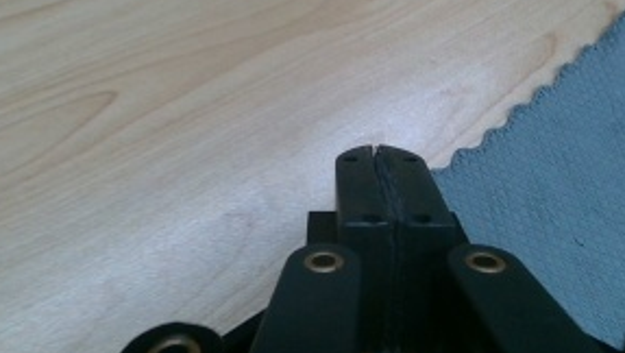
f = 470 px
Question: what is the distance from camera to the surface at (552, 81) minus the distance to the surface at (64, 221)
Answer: 2.4cm

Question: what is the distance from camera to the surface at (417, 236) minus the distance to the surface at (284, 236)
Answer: -6.2cm

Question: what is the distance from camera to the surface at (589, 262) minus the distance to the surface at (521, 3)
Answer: -4.2cm

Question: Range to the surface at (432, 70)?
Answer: 17.0cm

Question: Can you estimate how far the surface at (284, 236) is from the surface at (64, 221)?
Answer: 6.6cm

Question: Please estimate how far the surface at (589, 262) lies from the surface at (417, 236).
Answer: 9.1cm

